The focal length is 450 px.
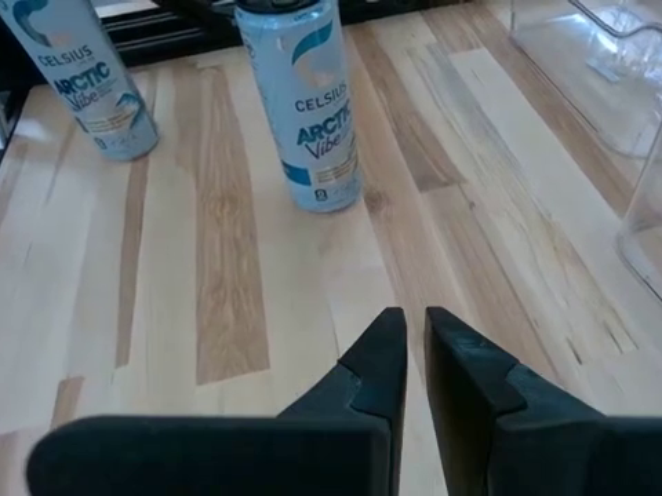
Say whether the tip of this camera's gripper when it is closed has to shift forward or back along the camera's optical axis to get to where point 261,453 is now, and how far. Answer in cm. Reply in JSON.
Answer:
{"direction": "back", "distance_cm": 7.2}

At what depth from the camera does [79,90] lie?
0.37m

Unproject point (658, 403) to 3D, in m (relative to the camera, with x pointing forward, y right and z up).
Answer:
(0.230, 0.182, -0.086)

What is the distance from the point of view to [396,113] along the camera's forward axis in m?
0.42

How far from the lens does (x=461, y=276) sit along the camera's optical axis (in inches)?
11.78

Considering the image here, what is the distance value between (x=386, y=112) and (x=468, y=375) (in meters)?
0.38

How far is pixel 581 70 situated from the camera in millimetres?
417

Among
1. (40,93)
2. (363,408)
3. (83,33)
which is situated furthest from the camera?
(40,93)

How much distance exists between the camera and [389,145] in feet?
1.29

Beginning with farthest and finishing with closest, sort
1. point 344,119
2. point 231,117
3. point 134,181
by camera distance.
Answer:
point 231,117, point 134,181, point 344,119

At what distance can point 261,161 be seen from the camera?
15.81 inches

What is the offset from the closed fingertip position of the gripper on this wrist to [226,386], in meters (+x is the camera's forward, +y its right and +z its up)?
(0.171, -0.084, -0.065)

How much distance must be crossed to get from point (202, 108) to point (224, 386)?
0.990ft

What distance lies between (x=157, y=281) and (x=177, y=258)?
0.02 m

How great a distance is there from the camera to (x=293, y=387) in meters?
0.27

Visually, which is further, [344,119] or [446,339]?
[344,119]

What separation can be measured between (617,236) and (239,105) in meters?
0.36

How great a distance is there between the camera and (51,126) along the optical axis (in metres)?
0.48

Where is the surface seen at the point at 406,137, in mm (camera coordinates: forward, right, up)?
(395, 68, 99)

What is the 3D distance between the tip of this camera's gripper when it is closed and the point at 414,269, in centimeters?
20.5

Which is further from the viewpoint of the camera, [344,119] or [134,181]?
[134,181]

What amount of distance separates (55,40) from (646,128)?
1.544 feet

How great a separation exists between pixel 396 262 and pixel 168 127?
277mm

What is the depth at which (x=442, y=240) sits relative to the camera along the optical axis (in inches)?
12.61

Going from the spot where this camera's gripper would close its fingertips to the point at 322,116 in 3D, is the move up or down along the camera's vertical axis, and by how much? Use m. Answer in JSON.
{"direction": "up", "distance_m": 0.101}

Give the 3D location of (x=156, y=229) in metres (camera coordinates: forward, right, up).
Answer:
(0.369, -0.137, 0.015)

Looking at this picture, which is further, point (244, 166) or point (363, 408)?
point (244, 166)
